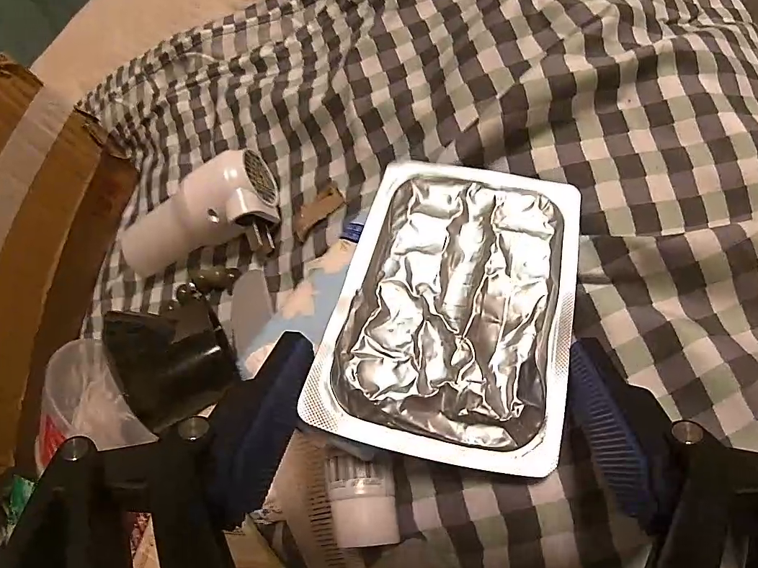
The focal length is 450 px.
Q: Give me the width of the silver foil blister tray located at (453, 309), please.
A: Approx. 2.6 inches
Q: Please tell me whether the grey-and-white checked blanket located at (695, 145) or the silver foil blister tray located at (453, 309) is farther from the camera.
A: The grey-and-white checked blanket
